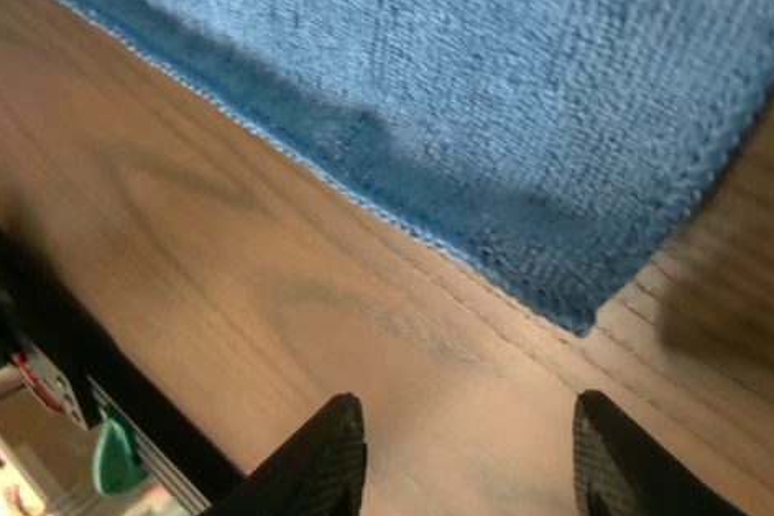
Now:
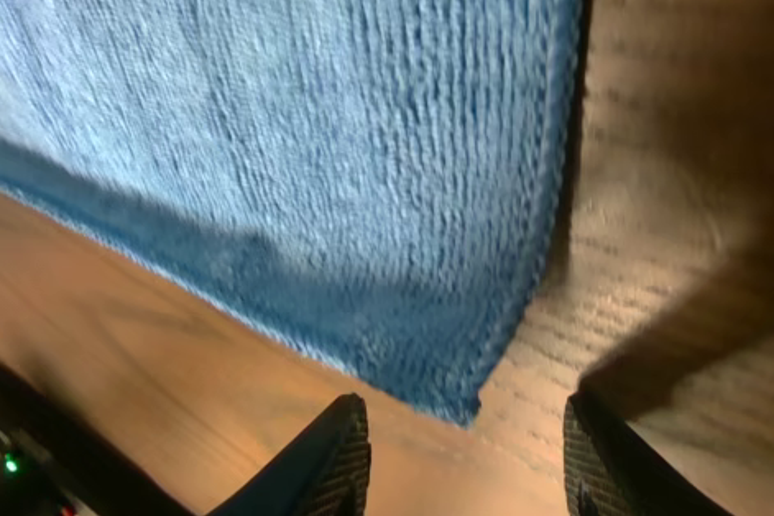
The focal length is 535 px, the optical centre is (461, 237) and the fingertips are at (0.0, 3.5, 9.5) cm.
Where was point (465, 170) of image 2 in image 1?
[648, 94]
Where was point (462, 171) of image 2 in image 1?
[644, 94]
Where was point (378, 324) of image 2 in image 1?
[508, 226]
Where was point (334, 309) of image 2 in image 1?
[452, 203]
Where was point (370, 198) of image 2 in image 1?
[527, 100]
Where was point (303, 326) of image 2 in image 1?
[419, 212]
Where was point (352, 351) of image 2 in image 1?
[478, 246]
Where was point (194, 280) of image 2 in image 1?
[295, 144]
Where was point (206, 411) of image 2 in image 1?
[213, 284]
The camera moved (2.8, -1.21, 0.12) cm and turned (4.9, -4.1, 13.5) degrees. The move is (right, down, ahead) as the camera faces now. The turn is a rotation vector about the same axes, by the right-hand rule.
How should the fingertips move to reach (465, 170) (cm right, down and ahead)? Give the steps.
Same point in image 1: (648, 94)
Lens distortion: small
With the camera's turn undone = (648, 94) rotated by (-4.9, 4.1, -13.5) degrees = (653, 95)
Parallax in x = 653 - 465 = 188 px
Pixels from centre = 653 - 461 = 192 px
Depth = (focal length · move right - pixels from centre · move ahead) / parallax = (535 · 2.8 - 192 · 0.12) / 188 = (1498 - 23.04) / 188 = 1474.96 / 188 = 7.8 cm
Right of the camera = (x - centre x) · depth / focal length = (465 - 461) · 7.8 / 535 = 0.1 cm
Down from the camera = (y - centre y) · depth / focal length = (170 - 237) · 7.8 / 535 = -1.0 cm
From the fingertips = (right, down, depth) - fingertips = (0.1, -1.0, 7.8) - (0.0, 3.5, 9.5) = (0.1, -4.5, -1.7) cm
Between the fingers? no
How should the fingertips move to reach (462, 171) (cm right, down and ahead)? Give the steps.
Same point in image 1: (644, 94)
Lens distortion: small
With the camera's turn undone = (644, 94) rotated by (-4.9, 4.1, -13.5) degrees = (649, 96)
Parallax in x = 649 - 462 = 187 px
Pixels from centre = 649 - 461 = 188 px
Depth = (focal length · move right - pixels from centre · move ahead) / parallax = (535 · 2.8 - 188 · 0.12) / 187 = (1498 - 22.56) / 187 = 1475.44 / 187 = 7.9 cm
Right of the camera = (x - centre x) · depth / focal length = (462 - 461) · 7.9 / 535 = 0.0 cm
Down from the camera = (y - centre y) · depth / focal length = (171 - 237) · 7.9 / 535 = -1.0 cm
From the fingertips = (right, down, depth) - fingertips = (0.0, -1.0, 7.9) - (0.0, 3.5, 9.5) = (0.0, -4.5, -1.6) cm
Between the fingers? no
